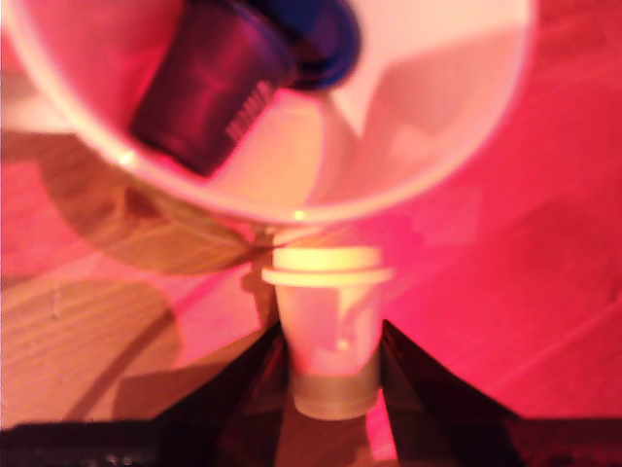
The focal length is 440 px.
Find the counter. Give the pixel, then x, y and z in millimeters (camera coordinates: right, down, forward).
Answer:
[544, 321], at (84, 31, 158)

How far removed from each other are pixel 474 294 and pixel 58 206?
0.134 meters

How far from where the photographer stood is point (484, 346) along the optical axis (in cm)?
15.1

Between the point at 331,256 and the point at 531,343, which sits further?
the point at 531,343

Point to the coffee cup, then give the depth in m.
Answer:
[428, 146], 0.084 m

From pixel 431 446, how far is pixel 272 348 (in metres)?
0.044

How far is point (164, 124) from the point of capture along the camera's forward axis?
0.104 metres

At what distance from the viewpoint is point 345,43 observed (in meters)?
0.125

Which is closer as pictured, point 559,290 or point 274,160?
point 274,160

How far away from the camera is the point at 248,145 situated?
139 millimetres

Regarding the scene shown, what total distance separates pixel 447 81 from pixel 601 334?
12.8 centimetres

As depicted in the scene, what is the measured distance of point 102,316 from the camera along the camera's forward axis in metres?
0.124

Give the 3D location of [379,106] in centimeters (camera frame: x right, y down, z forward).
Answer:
(2.0, -3.6, 12.4)

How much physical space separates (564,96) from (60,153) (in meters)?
0.180

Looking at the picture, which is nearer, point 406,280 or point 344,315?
point 344,315

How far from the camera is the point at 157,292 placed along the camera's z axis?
129mm

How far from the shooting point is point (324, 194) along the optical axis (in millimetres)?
141

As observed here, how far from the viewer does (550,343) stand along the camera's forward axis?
158 millimetres

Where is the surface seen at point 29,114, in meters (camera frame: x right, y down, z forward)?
(-0.080, -0.034, 0.127)
